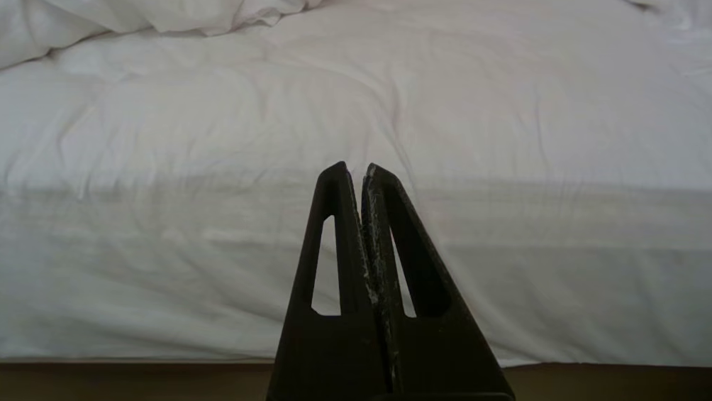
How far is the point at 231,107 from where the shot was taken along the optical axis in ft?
1.373

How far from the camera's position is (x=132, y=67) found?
0.485m

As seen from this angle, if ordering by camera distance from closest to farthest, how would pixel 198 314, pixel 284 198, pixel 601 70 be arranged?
pixel 284 198
pixel 198 314
pixel 601 70

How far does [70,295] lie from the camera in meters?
0.428

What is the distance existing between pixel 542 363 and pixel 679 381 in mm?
331

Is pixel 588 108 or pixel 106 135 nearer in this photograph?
pixel 106 135

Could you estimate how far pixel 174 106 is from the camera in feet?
1.390

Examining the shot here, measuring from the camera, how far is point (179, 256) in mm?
411

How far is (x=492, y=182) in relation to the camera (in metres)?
0.396

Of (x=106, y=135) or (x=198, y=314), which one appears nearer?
(x=106, y=135)

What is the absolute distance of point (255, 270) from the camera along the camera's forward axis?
418 millimetres

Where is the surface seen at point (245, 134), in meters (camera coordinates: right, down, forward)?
(-0.098, -0.058, 0.399)

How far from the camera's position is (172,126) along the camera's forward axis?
40.7 cm

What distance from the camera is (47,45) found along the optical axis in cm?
49.0

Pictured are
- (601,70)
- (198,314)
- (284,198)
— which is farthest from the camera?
(601,70)

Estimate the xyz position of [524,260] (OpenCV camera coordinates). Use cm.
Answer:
(15.1, 5.5, 42.5)

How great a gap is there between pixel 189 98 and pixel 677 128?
0.461 meters

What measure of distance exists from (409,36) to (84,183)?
1.326ft

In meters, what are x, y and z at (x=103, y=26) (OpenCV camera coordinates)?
(-0.310, -0.213, 0.538)

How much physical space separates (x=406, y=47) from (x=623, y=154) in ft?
0.842

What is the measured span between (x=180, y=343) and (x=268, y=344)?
91 mm

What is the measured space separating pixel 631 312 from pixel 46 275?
0.568m
